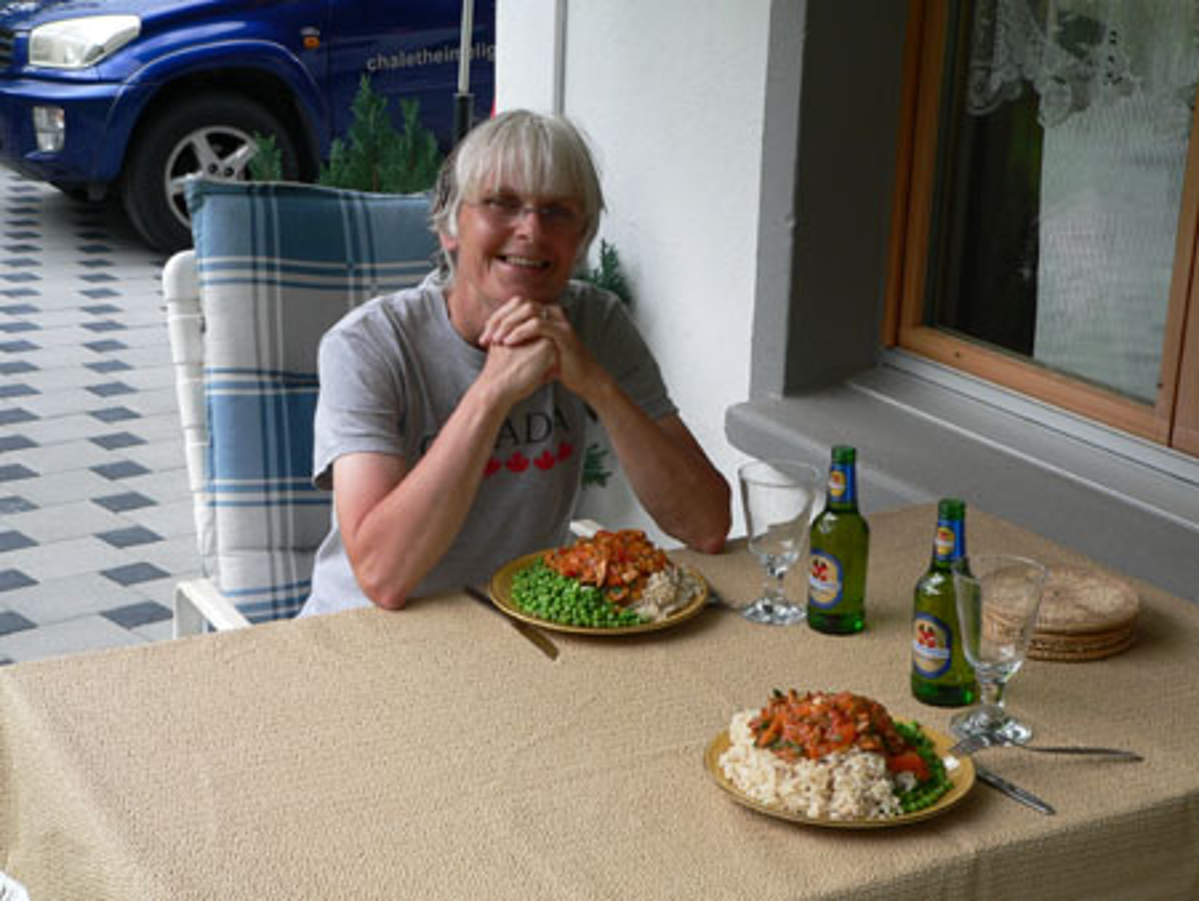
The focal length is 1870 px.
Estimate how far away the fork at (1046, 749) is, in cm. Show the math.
Edge pixels: (950, 748), (1141, 754)
Real span: about 18.8 cm
Span in the image = sqrt((1141 - 950)^2 + (754 - 748)^2) = 191 px
Distance = focal length * real span / span in the image = 1870 * 18.8 / 191 = 184.1 cm
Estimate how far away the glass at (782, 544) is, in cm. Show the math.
Edge pixels: (777, 464), (777, 625)
Real span: about 18.5 cm
Span in the image = 625 - 464 = 161 px
Distance = focal length * real span / span in the image = 1870 * 18.5 / 161 = 214.9 cm
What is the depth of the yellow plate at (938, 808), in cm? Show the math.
Edge pixels: (711, 779), (974, 773)
Real span: about 25.5 cm
Span in the image = sqrt((974 - 711)^2 + (779 - 773)^2) = 263 px
Distance = focal length * real span / span in the image = 1870 * 25.5 / 263 = 181.3 cm
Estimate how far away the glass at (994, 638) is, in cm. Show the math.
Edge pixels: (1001, 554), (997, 745)
Real span: about 19.3 cm
Span in the image = sqrt((1001 - 997)^2 + (745 - 554)^2) = 191 px
Distance = focal length * real span / span in the image = 1870 * 19.3 / 191 = 189.0 cm
